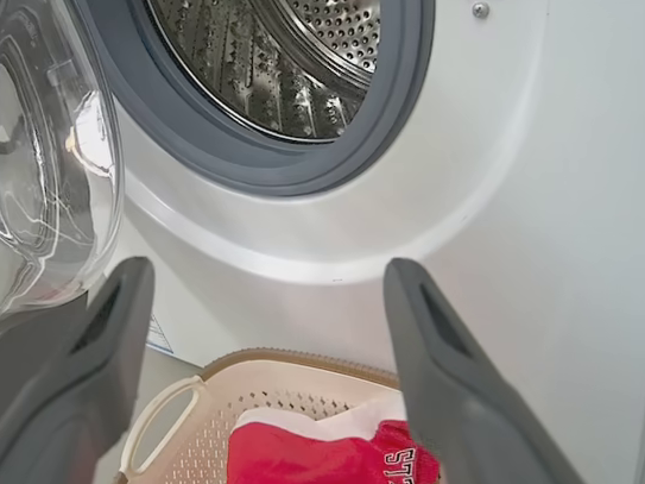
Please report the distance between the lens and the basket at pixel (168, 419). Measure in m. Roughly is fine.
Close to 0.54 m.
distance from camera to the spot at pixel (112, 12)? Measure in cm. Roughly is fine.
About 49 cm from the camera.
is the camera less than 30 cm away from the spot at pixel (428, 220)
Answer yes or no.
no
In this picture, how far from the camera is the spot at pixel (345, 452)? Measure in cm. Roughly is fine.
Roughly 49 cm from the viewpoint.
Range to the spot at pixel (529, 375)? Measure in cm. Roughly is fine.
44 cm or so.
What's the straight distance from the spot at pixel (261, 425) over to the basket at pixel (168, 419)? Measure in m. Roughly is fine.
~0.09 m
